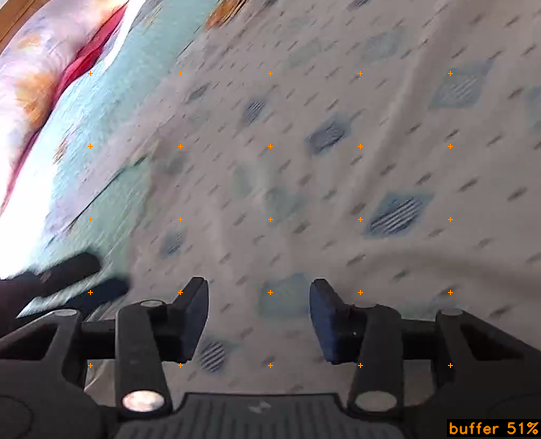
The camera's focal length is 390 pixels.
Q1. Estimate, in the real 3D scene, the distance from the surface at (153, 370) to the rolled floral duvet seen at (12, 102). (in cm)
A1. 133.5 cm

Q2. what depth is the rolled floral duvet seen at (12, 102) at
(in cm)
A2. 104.8 cm

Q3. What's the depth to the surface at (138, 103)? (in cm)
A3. 45.9 cm

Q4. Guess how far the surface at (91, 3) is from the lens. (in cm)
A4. 133.6 cm

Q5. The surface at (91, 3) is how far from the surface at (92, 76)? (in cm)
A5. 77.1 cm

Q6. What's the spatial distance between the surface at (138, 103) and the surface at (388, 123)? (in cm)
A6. 37.2 cm

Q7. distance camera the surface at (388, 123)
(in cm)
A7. 17.5 cm

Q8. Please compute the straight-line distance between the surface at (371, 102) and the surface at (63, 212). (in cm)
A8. 45.1 cm

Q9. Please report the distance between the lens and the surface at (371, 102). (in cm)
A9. 18.9 cm

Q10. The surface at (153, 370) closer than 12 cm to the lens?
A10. yes

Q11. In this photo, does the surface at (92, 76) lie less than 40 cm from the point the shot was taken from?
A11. no

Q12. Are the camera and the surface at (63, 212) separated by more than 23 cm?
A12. yes

